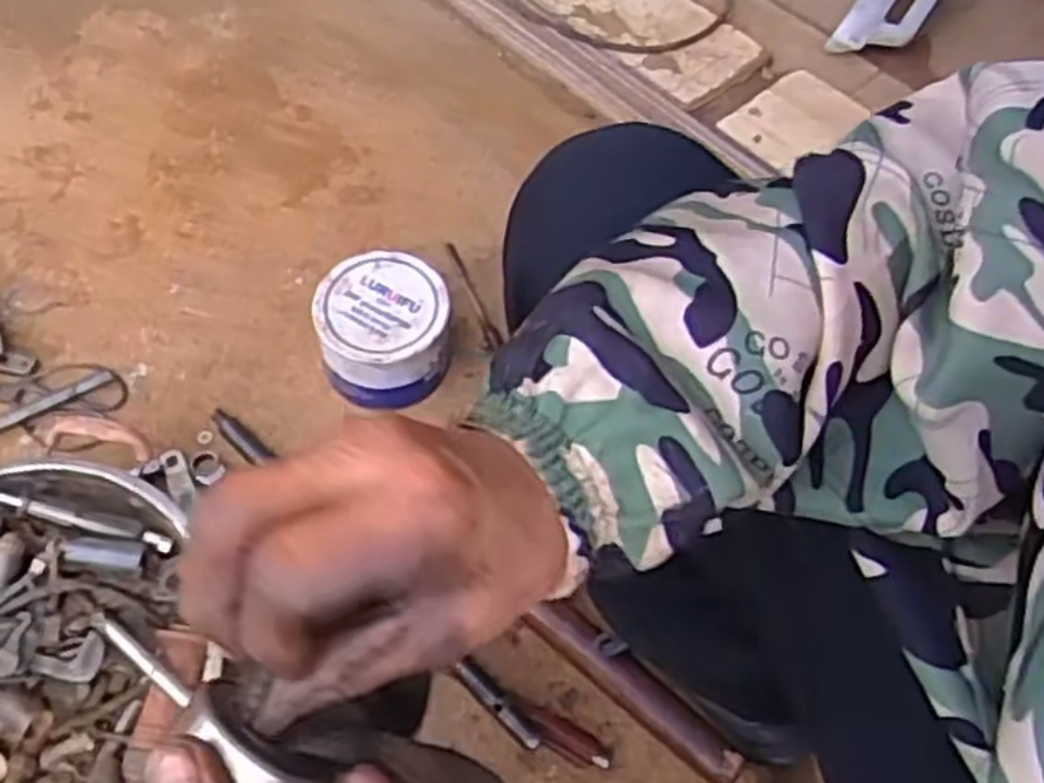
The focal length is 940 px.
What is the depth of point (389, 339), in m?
0.862
